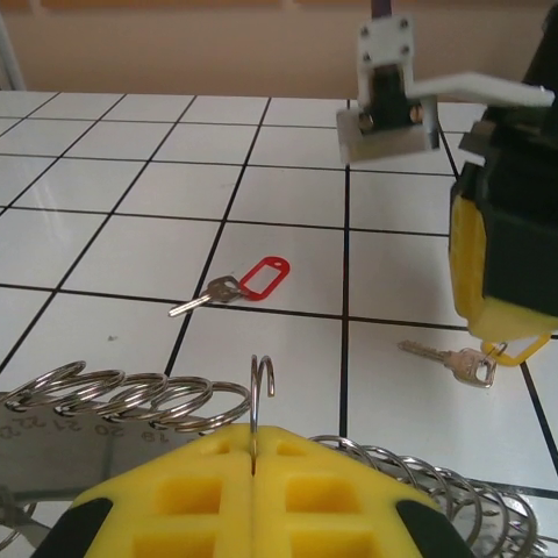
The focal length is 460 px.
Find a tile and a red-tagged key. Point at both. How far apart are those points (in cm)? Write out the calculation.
Tile: pixel (484, 433), depth ≈ 22.9 cm
Red-tagged key: pixel (274, 262), depth ≈ 33.9 cm
Offset in the image plane ≈ 13.4 cm
Depth offset = 33.9 - 22.9 = 11.0 cm
Distance = √(offset in the image plane² + depth offset²) = √(13.4² + 11.0²) = 17.3 cm
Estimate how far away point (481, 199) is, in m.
0.181
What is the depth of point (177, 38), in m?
0.628
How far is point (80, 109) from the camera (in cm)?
59.3
